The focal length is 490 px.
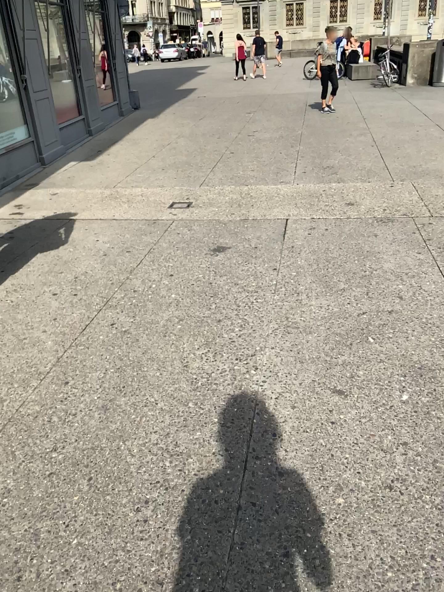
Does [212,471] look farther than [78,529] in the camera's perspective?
Yes

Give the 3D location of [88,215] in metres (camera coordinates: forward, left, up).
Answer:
(4.98, 1.34, 0.75)

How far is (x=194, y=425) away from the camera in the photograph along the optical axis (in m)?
2.15

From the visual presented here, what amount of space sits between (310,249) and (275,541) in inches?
101

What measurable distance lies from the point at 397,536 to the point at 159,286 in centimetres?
222

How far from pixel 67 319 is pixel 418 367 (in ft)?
6.71

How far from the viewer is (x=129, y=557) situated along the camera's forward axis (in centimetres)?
161

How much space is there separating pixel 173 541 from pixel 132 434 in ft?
1.84

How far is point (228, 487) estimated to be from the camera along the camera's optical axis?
72.3 inches

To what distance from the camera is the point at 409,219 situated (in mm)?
4316

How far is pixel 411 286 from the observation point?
320 cm

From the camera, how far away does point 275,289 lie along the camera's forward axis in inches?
130

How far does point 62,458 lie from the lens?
2016 mm

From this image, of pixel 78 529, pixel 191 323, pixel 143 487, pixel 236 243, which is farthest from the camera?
pixel 236 243

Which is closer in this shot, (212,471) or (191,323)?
(212,471)

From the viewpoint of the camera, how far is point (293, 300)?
3135 mm

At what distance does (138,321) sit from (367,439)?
5.02ft

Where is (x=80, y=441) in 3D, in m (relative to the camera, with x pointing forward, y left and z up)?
(2.09, 0.59, -0.64)

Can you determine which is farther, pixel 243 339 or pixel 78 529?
pixel 243 339

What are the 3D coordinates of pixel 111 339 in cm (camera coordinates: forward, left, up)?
(282, 63, -29)

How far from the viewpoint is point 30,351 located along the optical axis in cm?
276

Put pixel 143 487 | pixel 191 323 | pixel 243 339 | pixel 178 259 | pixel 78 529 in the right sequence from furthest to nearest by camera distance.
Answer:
pixel 178 259, pixel 191 323, pixel 243 339, pixel 143 487, pixel 78 529

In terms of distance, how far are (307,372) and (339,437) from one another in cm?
46
